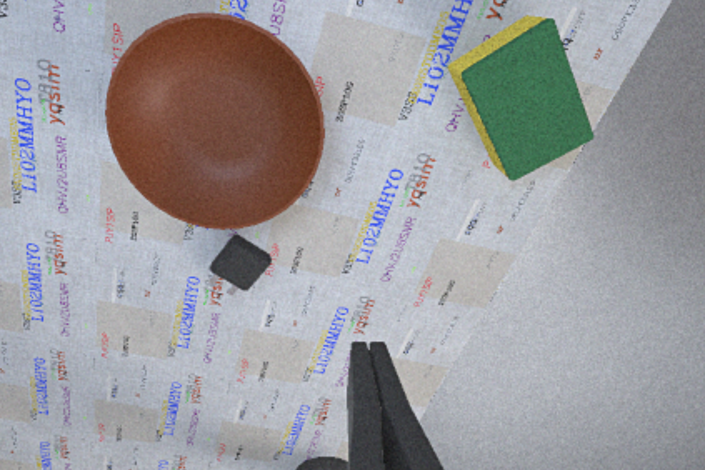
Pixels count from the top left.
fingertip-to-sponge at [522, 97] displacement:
right 14.4 cm, up 3.8 cm, forward 22.3 cm
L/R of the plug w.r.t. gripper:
left
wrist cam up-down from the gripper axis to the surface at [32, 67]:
up 5.2 cm
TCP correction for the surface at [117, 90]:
left 14.7 cm, up 4.2 cm
